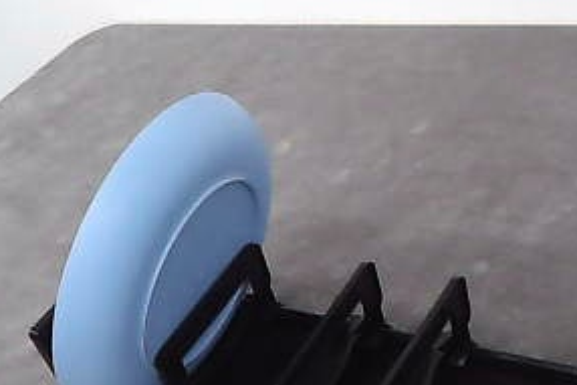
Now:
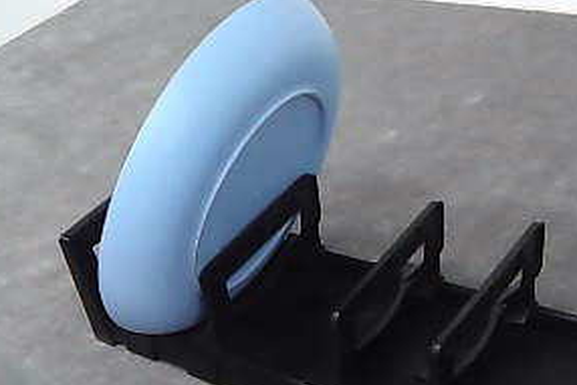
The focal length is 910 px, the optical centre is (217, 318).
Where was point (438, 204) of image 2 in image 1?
[368, 264]
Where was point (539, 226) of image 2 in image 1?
[459, 279]
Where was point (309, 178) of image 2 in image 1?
[253, 247]
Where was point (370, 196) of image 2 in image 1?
[325, 241]
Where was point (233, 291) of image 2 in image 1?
[191, 365]
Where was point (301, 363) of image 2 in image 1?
out of view
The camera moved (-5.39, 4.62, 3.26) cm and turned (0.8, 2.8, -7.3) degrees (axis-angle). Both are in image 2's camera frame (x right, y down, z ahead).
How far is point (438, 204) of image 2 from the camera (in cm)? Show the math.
In image 1: (368, 264)
Lens distortion: small
Without the rotation = (368, 264) rotated by (-0.8, -2.8, 7.3) degrees = (327, 294)
Shift in x = 327 - 438 = -111 px
Pixels from centre = 327 - 217 = 110 px
Depth = (focal length × move right - pixels from centre × move ahead) / shift = (910 × (-5.39) - 110 × 3.26) / (-111) = (-4904.9 - 358.6) / (-111) = -5263.5 / (-111) = 47.4 cm
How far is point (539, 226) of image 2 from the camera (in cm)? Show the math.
In image 1: (459, 279)
Lens distortion: small
Without the rotation = (459, 279) rotated by (-0.8, -2.8, 7.3) degrees = (414, 320)
Shift in x = 414 - 539 = -125 px
Pixels from centre = 414 - 217 = 197 px
Depth = (focal length × move right - pixels from centre × move ahead) / shift = (910 × (-5.39) - 197 × 3.26) / (-125) = (-4904.9 - 642.22) / (-125) = -5547.12 / (-125) = 44.4 cm
